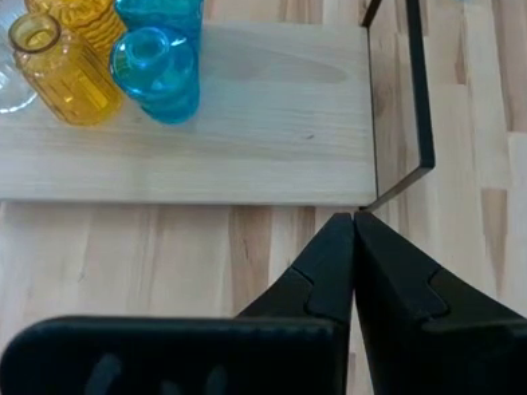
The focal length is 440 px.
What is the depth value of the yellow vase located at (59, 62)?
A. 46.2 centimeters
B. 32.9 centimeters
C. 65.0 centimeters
B
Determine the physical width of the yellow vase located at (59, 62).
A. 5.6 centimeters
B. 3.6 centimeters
A
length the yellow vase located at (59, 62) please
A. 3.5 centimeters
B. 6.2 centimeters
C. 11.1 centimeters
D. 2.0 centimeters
C
